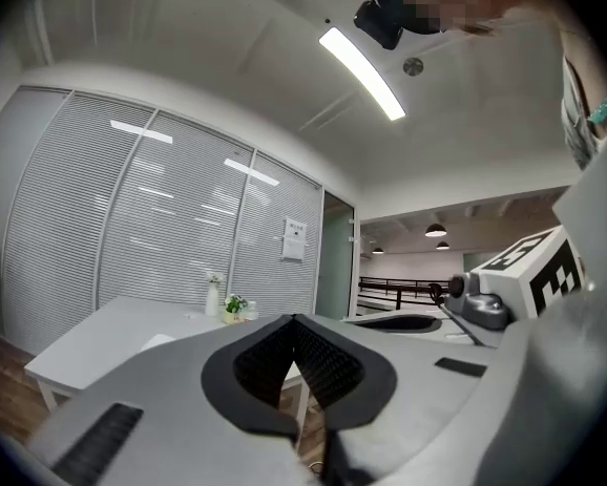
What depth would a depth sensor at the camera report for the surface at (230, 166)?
approximately 1.40 m
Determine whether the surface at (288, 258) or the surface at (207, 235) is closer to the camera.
the surface at (207, 235)
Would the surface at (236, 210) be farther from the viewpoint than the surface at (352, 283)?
no
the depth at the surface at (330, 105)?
approximately 1.63 m
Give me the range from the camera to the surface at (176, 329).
approximately 0.63 m
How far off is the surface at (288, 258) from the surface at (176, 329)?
approximately 1.30 m
